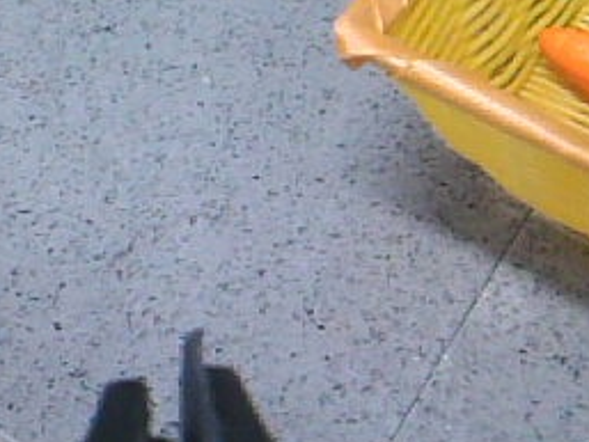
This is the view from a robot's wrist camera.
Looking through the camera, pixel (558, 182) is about 12 inches away.
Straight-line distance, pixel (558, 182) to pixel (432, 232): 3 inches.
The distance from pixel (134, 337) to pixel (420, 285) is 4 inches.
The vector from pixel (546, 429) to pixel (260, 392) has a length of 3 inches.
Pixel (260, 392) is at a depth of 13 inches.
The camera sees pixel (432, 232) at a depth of 15 inches.
